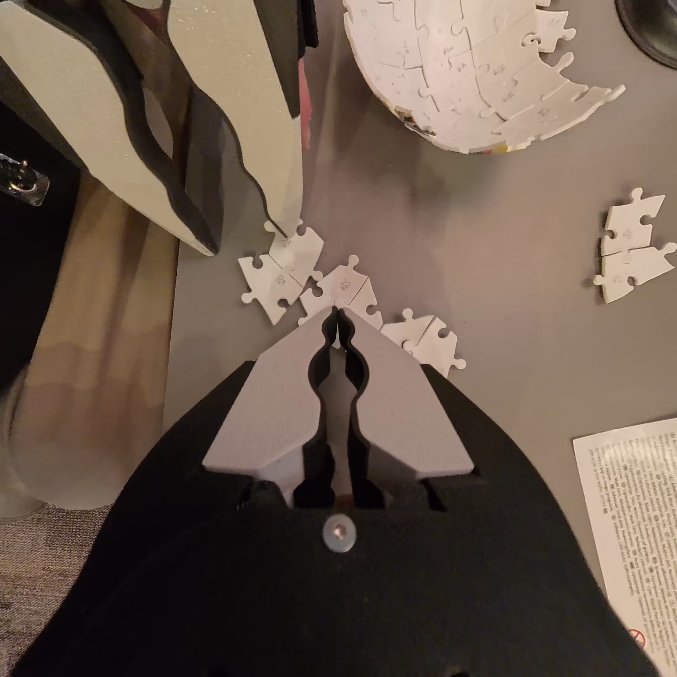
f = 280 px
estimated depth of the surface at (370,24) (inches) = 5.4
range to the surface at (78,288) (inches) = 6.0
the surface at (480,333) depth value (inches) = 6.2
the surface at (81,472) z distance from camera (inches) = 6.5
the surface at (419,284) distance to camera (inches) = 6.2
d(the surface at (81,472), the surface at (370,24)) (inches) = 11.2
